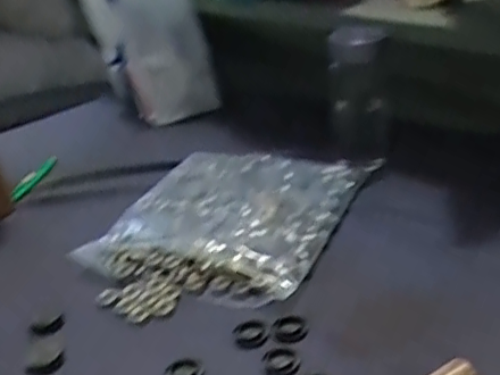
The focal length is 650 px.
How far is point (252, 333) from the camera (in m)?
0.592
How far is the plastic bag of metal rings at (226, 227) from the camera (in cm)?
73.0
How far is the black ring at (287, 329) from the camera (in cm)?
59.3
